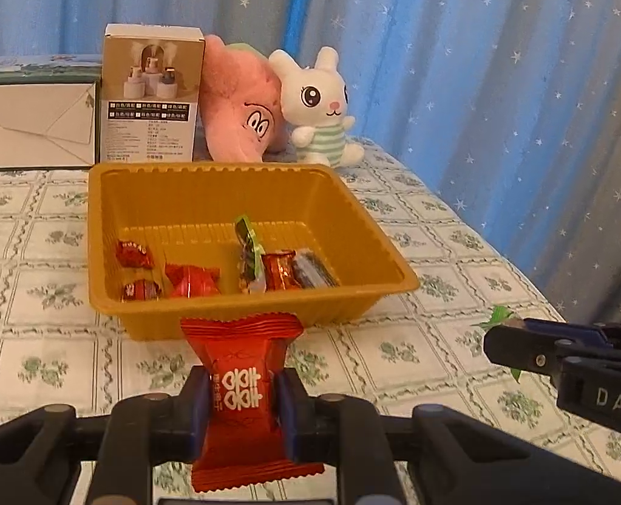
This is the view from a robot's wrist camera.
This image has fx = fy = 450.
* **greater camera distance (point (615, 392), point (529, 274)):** point (529, 274)
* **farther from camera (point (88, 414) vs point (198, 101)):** point (198, 101)
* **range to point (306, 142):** 63 cm
